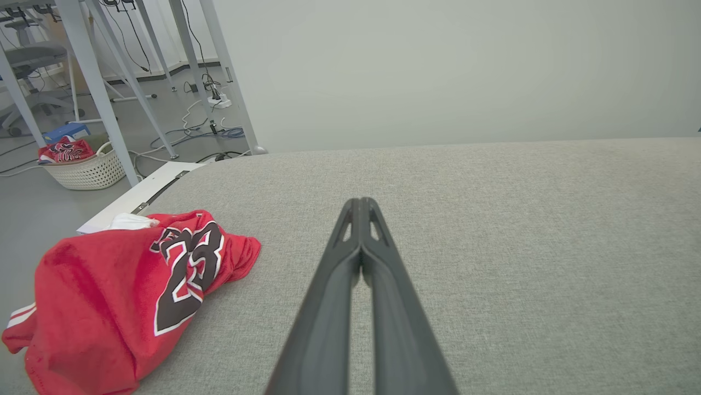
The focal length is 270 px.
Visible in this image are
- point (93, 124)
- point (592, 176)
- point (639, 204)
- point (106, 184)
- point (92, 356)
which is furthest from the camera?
point (93, 124)

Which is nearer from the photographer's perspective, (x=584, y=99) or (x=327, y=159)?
(x=327, y=159)

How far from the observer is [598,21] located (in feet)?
1.609

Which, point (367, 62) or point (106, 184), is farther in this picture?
point (106, 184)

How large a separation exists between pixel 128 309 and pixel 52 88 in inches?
105.98

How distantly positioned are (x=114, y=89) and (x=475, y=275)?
2.773 meters

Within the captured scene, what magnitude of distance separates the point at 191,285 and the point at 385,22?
556mm

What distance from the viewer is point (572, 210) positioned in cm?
28.9

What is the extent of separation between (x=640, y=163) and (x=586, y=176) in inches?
4.18

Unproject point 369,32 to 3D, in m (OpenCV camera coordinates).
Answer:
(0.040, -0.321, 0.544)

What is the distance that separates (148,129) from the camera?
1.590 m

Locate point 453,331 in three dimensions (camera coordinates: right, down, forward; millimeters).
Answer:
(81, 112, 207)

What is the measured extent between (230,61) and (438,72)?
1.545 ft

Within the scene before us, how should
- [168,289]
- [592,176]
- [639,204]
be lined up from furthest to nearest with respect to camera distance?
1. [592,176]
2. [639,204]
3. [168,289]

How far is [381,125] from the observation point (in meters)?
0.671

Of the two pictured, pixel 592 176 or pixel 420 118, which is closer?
pixel 592 176

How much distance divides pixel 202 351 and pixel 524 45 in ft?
2.340

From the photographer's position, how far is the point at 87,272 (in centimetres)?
18.0

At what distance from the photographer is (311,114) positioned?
671 millimetres

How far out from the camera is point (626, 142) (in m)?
0.425

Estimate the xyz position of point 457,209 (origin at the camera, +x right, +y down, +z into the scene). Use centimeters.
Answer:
(12.3, 2.4, 30.6)

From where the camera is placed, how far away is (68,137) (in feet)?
3.623

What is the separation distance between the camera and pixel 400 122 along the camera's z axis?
0.661 meters
